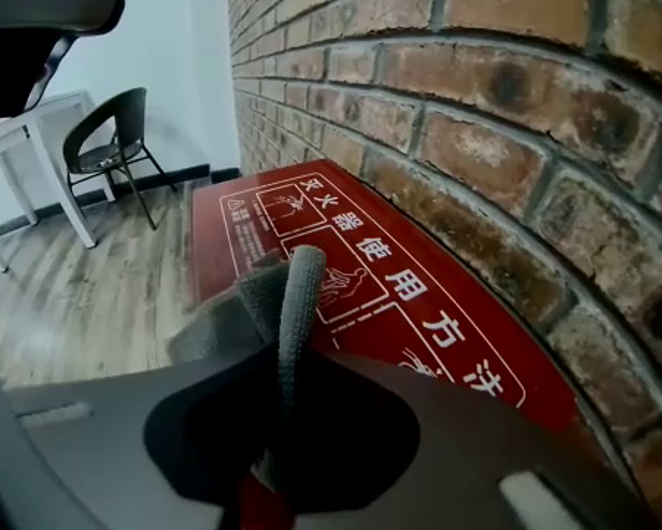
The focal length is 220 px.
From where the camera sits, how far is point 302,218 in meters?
0.196

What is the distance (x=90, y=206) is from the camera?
959mm

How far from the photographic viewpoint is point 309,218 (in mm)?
196

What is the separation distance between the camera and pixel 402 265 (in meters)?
0.164

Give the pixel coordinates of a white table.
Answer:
(8, 133)

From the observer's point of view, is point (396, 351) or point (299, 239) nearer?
point (396, 351)

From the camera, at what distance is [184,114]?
37.93 inches

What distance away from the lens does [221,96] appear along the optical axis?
921mm

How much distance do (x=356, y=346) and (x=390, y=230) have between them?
0.108 meters

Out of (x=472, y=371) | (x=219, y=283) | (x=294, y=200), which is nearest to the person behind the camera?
(x=472, y=371)

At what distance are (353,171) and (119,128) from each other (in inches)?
42.40

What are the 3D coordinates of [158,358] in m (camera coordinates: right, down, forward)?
(-0.517, 0.310, 0.545)

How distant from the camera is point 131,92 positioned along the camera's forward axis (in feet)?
1.777

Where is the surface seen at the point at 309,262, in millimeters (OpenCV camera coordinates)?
(-11, -1, 110)

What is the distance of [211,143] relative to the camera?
108.9cm

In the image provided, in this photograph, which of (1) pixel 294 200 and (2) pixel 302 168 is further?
(2) pixel 302 168

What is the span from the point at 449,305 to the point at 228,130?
4.648 feet

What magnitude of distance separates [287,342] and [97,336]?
91.1 centimetres
